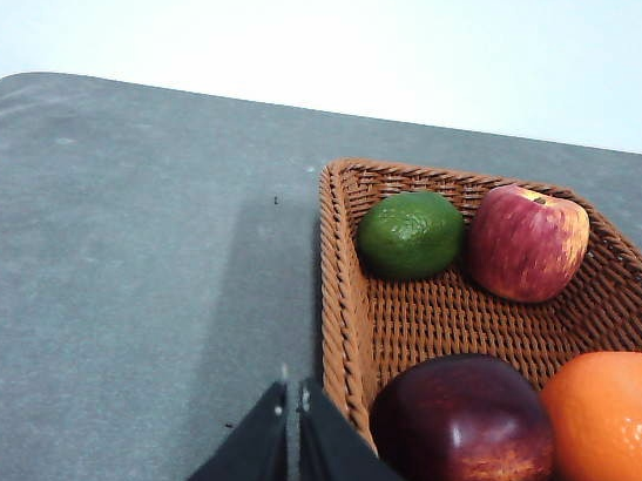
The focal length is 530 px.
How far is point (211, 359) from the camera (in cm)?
29.9
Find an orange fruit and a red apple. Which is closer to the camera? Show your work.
Orange fruit: pixel (601, 400), depth ≈ 21.3 cm
Red apple: pixel (527, 236), depth ≈ 32.5 cm
Comparison: 21.3 < 32.5
Closer to the camera: orange fruit
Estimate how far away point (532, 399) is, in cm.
20.5
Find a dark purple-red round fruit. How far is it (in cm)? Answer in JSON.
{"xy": [460, 424], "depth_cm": 19.3}
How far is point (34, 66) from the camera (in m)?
0.701
